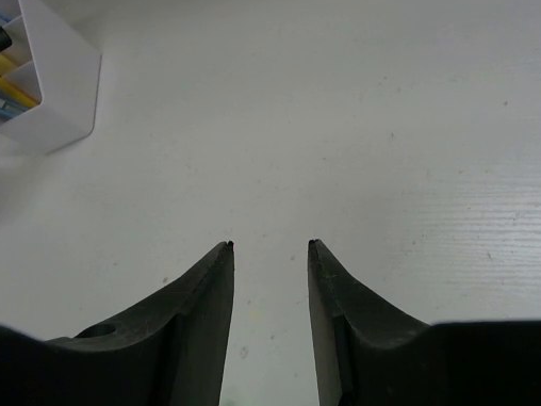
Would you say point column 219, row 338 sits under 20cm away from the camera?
yes
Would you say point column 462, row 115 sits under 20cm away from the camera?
no
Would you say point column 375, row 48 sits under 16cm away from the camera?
no
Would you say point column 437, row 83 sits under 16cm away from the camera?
no
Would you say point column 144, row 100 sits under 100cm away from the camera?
yes
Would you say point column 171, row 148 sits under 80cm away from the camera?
yes
